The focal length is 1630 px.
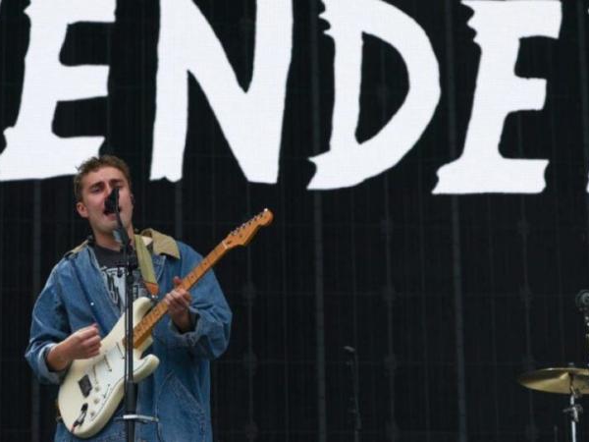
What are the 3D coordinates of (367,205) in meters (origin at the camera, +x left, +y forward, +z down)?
(-0.75, 16.64, -0.16)

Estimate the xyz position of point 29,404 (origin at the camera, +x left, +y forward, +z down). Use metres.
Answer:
(2.60, 16.04, 1.80)

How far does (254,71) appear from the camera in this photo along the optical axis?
55.0ft

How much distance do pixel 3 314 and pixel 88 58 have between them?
2.75 metres

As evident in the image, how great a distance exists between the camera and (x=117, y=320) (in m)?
8.81

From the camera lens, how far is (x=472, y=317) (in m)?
16.6

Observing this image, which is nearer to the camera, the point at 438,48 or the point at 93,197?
the point at 93,197

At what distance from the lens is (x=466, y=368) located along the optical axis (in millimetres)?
16535

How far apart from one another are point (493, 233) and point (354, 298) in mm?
1596

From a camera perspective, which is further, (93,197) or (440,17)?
(440,17)

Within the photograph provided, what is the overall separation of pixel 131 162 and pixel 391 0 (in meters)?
3.25

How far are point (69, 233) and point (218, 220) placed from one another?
4.93 ft

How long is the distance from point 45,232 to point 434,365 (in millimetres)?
4137

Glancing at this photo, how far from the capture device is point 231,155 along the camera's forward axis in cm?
1659

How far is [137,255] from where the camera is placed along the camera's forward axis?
28.6 feet

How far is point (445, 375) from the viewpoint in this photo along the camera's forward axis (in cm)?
1652

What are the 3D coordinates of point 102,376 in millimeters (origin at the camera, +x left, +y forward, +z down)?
(1027, 8732, 833)

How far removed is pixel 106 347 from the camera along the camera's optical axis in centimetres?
874

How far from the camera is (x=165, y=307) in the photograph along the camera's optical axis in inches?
334

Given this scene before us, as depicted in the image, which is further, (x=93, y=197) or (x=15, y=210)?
(x=15, y=210)

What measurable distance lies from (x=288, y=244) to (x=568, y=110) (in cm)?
329
